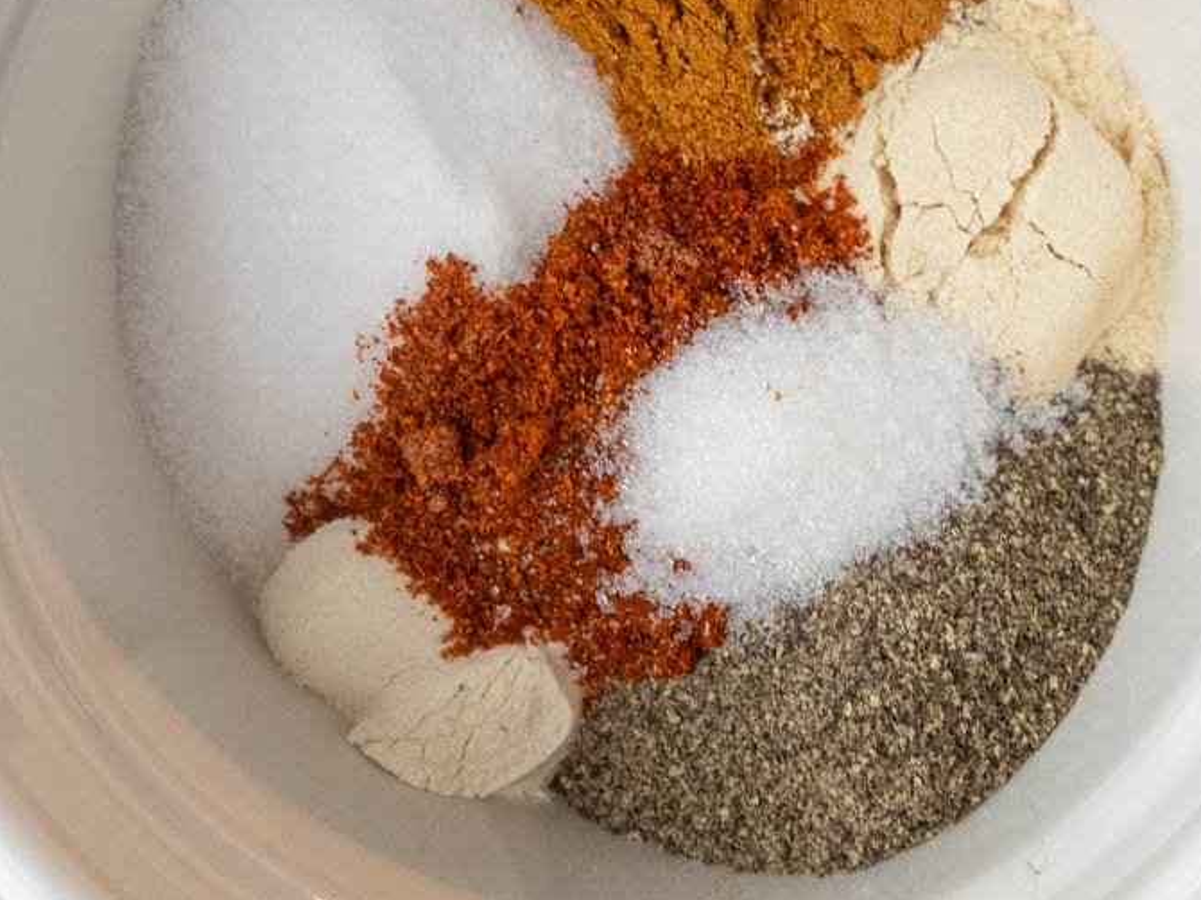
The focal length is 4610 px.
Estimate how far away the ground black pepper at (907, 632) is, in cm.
35.8
